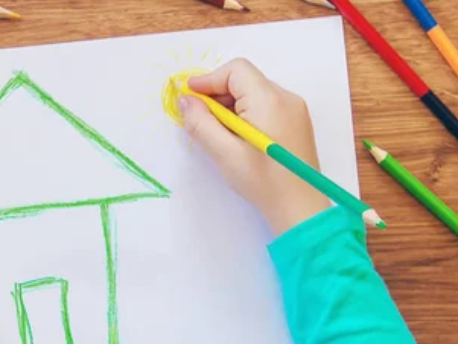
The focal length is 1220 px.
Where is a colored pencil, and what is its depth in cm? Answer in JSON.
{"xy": [425, 93], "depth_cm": 64.1}
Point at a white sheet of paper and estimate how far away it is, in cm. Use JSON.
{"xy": [43, 159], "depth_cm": 63.9}
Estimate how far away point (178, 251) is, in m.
0.639
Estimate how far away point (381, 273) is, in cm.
64.2
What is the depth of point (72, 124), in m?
0.639
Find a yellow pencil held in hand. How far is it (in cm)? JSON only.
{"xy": [285, 157], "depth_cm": 59.5}
